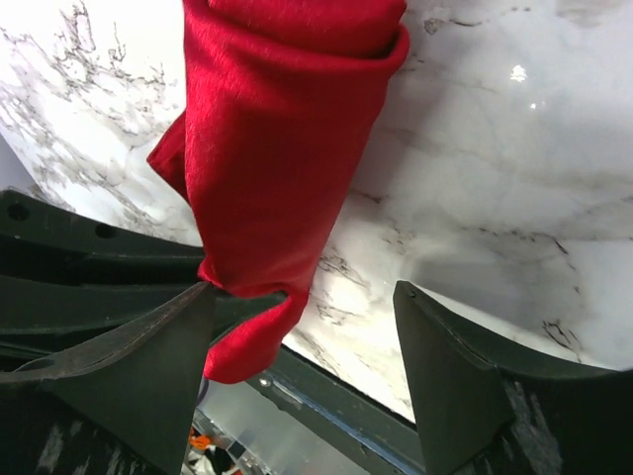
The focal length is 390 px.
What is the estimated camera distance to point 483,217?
0.383 feet

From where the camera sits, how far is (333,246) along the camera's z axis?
0.175 metres

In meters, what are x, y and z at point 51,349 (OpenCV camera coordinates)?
(-0.105, 0.043, 0.151)

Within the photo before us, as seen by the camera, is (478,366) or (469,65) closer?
(478,366)

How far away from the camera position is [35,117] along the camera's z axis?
0.347m

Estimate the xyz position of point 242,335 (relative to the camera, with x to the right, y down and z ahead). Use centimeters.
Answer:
(-3.9, 4.9, 19.6)

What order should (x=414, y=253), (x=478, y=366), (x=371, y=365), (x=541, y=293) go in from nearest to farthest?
(x=478, y=366) < (x=541, y=293) < (x=414, y=253) < (x=371, y=365)

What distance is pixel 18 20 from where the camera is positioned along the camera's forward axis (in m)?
0.245

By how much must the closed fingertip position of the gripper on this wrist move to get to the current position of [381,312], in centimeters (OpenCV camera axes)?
(3.5, 1.4, 3.3)

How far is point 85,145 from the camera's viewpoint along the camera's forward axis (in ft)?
1.007

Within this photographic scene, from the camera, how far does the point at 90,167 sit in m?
0.333

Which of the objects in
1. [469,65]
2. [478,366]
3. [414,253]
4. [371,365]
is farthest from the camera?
[371,365]

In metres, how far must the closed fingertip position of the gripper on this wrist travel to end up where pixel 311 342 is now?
0.118

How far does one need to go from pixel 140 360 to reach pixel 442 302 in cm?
10.8

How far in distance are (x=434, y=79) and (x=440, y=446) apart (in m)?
0.094

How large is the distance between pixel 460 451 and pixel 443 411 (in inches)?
0.45

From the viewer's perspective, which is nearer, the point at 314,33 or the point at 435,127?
the point at 314,33

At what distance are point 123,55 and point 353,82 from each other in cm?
15.6

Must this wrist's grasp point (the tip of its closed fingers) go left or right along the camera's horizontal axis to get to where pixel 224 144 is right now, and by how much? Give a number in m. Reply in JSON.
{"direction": "left", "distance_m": 0.019}

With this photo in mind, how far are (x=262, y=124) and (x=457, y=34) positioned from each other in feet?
0.169

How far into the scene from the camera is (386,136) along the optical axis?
12.2cm

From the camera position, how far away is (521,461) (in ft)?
0.206

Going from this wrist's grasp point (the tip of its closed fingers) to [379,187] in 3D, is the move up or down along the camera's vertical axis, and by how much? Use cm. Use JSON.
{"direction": "up", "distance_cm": 3.8}

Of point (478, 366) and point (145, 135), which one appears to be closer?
point (478, 366)

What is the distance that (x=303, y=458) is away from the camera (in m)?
0.482

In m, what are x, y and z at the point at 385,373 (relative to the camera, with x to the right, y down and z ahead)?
(0.037, 0.074, 0.215)

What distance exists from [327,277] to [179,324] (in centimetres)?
9.2
